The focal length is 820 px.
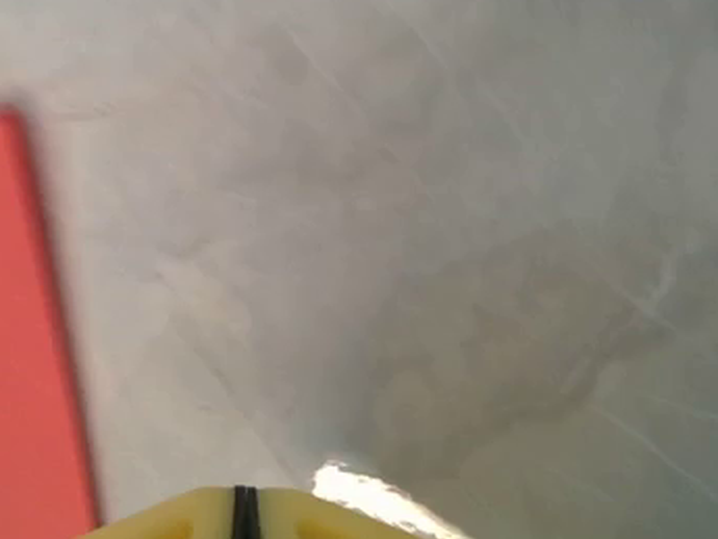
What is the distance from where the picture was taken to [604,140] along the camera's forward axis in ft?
0.261

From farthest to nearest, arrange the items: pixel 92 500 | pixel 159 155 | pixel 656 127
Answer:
pixel 92 500
pixel 159 155
pixel 656 127

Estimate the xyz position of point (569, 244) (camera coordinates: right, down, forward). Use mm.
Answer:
(20, -3, 84)

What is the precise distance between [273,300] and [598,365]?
3.8cm

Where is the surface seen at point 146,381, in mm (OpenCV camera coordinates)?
(-30, 16, 115)

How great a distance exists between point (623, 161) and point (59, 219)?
3.03 inches

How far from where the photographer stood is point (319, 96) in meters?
0.091

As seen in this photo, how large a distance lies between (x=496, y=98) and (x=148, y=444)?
0.071 metres

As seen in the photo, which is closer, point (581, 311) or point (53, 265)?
point (581, 311)

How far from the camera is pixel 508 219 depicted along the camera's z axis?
0.086 metres

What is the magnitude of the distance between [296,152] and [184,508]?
0.041 m

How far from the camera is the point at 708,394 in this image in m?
0.082

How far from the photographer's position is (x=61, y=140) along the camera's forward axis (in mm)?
111

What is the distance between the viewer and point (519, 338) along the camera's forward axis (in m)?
0.089

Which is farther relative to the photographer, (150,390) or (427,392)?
(150,390)

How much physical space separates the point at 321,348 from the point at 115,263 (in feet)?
0.110

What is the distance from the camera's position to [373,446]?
10.1 cm

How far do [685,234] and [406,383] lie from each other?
0.111 feet

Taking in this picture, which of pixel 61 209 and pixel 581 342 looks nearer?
pixel 581 342

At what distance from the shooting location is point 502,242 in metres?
0.087

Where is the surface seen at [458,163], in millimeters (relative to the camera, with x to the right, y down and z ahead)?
(10, -11, 86)

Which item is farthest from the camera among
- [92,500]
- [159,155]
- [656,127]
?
[92,500]

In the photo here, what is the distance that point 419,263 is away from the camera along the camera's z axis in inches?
3.60
